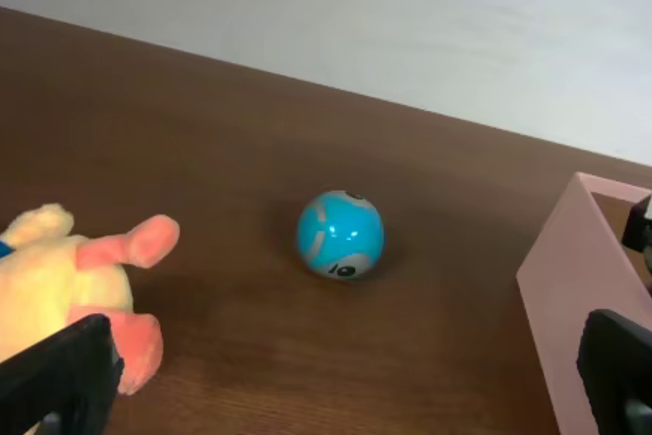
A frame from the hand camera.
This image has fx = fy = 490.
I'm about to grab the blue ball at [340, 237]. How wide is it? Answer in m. About 0.057 metres
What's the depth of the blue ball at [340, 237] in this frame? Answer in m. About 0.310 metres
